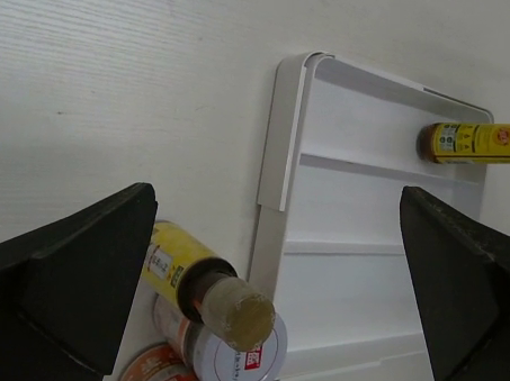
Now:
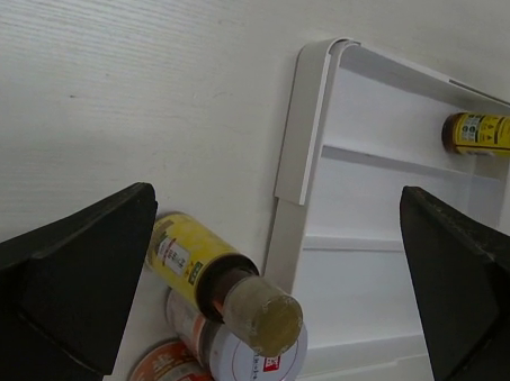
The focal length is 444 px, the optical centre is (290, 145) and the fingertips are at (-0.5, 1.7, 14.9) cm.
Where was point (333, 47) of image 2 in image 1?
[309, 60]
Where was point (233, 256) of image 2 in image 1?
[212, 260]
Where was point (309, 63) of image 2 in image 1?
[287, 76]
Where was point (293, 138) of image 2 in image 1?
[273, 148]
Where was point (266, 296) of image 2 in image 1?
[240, 295]
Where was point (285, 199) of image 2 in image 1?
[267, 206]
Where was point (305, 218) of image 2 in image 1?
[286, 224]
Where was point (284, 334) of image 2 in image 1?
[257, 329]
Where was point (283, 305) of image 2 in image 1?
[255, 302]
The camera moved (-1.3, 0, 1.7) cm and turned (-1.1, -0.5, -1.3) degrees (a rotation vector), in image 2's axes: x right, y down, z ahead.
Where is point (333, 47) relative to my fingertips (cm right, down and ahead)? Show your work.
Same point in image 1: (309, 60)
Lens distortion: small
Without the rotation = (309, 60) rotated by (1.1, 0.5, 1.3) degrees = (315, 52)
Shift in x = 315 - 333 = -18 px
Pixels from centre = 315 - 290 = 25 px
Depth = (focal length · move right - pixels from centre · move ahead) / shift = (444 · (-1.3) - 25 · 1.7) / (-18) = (-577.2 - 42.5) / (-18) = -619.7 / (-18) = 34.4 cm
Right of the camera = (x - centre x) · depth / focal length = (333 - 290) · 34.4 / 444 = 3.3 cm
Down from the camera = (y - centre y) · depth / focal length = (47 - 145) · 34.4 / 444 = -7.6 cm
From the fingertips = (right, down, depth) - fingertips = (3.3, -7.6, 34.4) - (-0.5, 1.7, 14.9) = (3.8, -9.3, 19.5) cm
Would the fingertips close on that exact spot? no
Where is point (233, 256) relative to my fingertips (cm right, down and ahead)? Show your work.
Same point in image 1: (212, 260)
Lens distortion: small
Without the rotation = (212, 260) rotated by (1.1, 0.5, 1.3) degrees = (214, 249)
Shift in x = 214 - 233 = -19 px
Pixels from centre = 214 - 290 = -76 px
Depth = (focal length · move right - pixels from centre · move ahead) / shift = (444 · (-1.3) - (-76) · 1.7) / (-19) = (-577.2 - (-129.2)) / (-19) = -448 / (-19) = 23.6 cm
Right of the camera = (x - centre x) · depth / focal length = (233 - 290) · 23.6 / 444 = -3.0 cm
Down from the camera = (y - centre y) · depth / focal length = (256 - 145) · 23.6 / 444 = 5.9 cm
From the fingertips = (right, down, depth) - fingertips = (-3.0, 5.9, 23.6) - (-0.5, 1.7, 14.9) = (-2.5, 4.2, 8.7) cm
Would the fingertips close on that exact spot? no
